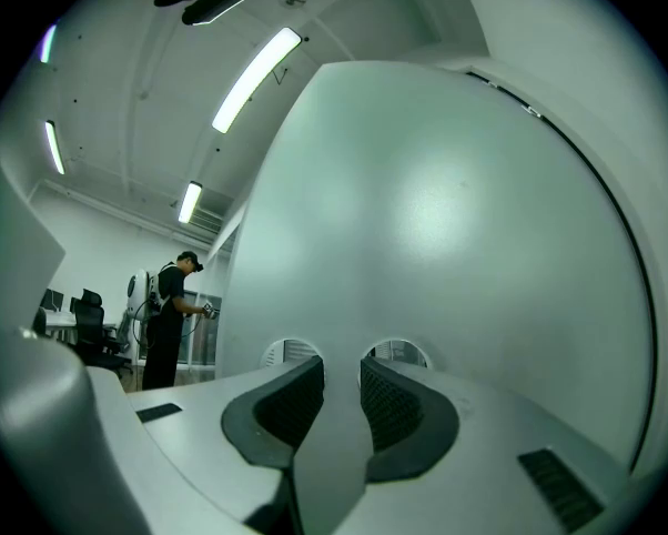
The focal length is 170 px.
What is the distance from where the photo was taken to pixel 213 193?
292.9cm

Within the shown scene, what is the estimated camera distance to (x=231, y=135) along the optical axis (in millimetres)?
1963

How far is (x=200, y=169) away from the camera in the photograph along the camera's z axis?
234.2 cm

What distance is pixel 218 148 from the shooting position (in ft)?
6.864

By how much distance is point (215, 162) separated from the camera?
231.9cm

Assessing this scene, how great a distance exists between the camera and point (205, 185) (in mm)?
2705

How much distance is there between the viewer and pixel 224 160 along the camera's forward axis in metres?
2.325
